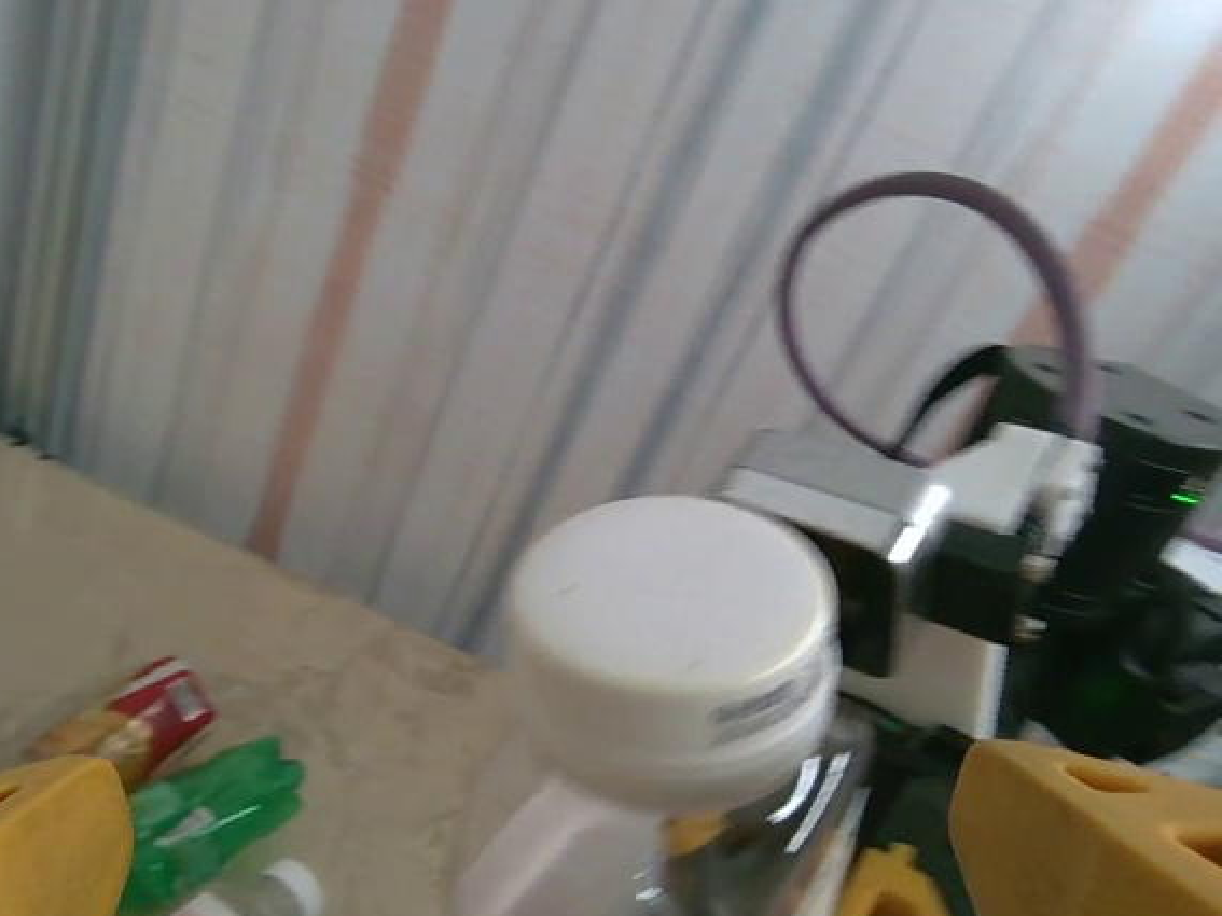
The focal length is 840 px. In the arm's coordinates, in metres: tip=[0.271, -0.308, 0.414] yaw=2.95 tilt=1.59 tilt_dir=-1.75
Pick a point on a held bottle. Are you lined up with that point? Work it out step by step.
Held bottle: at (673, 656)
Where the gripper would land if lowered vertically: (530, 783)
Error right in the image ≈ 0.010 m
Error up in the image ≈ 0.005 m
Image right, in the arm's axes = (cos(yaw), sin(yaw)) = (cos(2.95), sin(2.95)) = (-0.982, 0.190)
Image up, in the arm's axes = (-sin(yaw), cos(yaw)) = (-0.190, -0.982)
Move = error right · image right + error up · image up = 0.010 · (-0.982, 0.190) + 0.005 · (-0.190, -0.982) = (-0.011, -0.003) m
Goal = tip + move = (0.271, -0.308) + (-0.011, -0.003) = (0.260, -0.311) m
Distance to move = √((-0.011)² + (-0.003)²) = 0.011 m
Lined up (within 0.02 m)? 0.011 < 0.02, so yes
